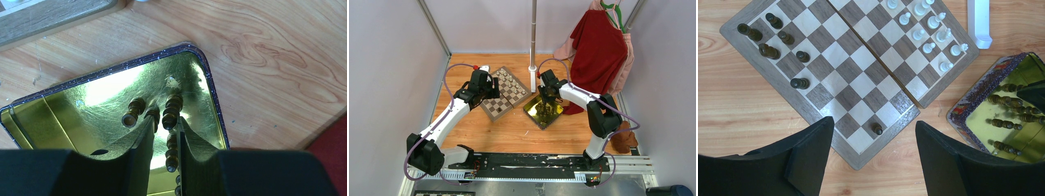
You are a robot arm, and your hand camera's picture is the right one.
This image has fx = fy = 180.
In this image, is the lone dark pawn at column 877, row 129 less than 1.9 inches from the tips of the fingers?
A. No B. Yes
A. No
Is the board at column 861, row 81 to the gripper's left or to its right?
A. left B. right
A. left
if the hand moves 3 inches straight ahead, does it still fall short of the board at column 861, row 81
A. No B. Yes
B. Yes
